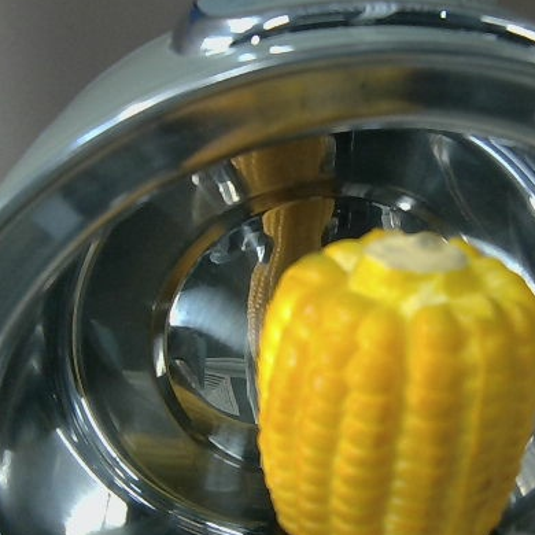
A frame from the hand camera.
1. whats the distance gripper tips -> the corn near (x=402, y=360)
0.075 m
